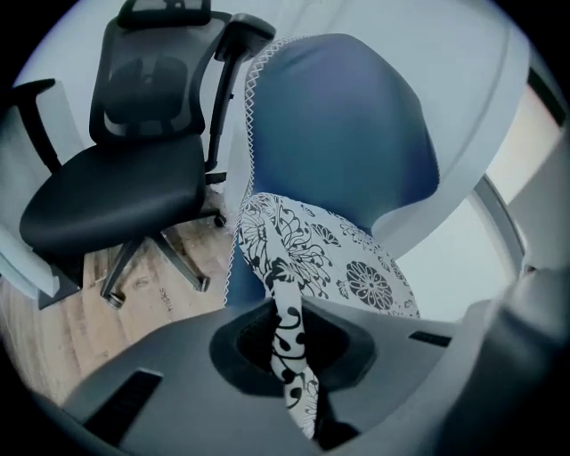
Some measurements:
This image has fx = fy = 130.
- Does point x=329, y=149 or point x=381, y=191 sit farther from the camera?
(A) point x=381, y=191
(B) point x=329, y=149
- A
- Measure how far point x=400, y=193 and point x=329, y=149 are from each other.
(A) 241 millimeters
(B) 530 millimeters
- A
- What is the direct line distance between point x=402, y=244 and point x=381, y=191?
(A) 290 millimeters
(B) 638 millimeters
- A
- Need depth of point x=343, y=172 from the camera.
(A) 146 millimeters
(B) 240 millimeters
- B
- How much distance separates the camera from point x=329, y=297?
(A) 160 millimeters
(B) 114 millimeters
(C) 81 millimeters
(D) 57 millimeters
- A
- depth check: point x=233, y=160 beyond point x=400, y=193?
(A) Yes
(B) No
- A
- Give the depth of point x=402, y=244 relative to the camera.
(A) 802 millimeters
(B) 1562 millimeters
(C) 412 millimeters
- C
